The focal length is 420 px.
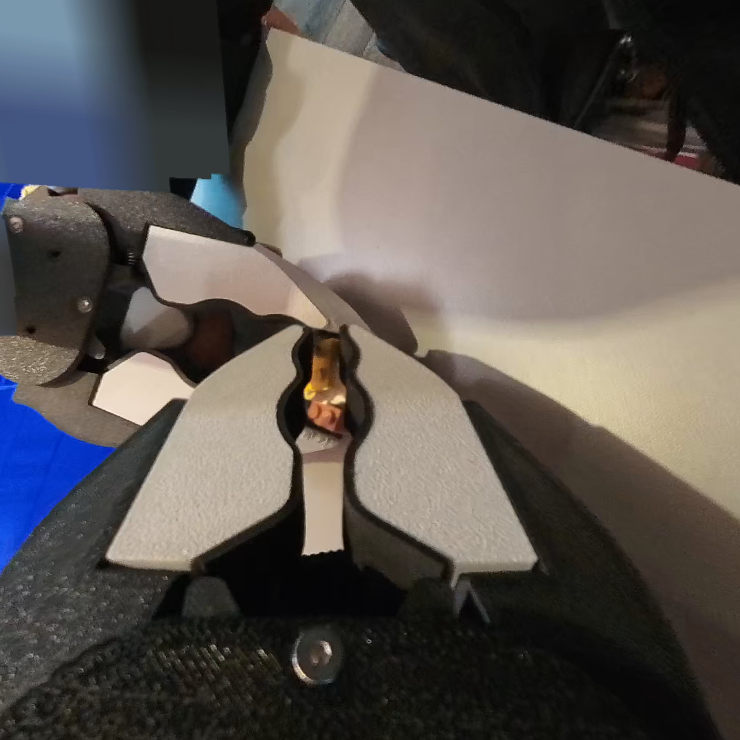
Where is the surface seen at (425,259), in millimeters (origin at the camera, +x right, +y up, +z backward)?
(22, 46, -176)

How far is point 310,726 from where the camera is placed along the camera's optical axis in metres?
0.04

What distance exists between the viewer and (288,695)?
45 millimetres

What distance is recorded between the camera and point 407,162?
18.9cm

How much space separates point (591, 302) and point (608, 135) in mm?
84

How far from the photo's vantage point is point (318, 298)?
0.15 metres

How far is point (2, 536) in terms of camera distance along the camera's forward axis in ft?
0.90

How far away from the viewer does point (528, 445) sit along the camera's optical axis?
0.470 feet

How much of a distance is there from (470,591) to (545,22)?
193 mm

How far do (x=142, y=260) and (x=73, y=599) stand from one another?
13.0 cm

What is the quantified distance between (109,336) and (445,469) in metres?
0.14

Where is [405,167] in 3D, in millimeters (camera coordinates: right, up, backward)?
(14, 90, -190)

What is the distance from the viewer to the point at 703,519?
117mm

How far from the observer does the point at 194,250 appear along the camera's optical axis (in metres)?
0.15

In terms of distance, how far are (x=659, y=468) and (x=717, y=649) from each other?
0.139 ft

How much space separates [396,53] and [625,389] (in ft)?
0.73

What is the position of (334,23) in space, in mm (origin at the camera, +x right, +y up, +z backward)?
(-138, 1274, -1534)

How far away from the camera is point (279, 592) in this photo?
0.569ft
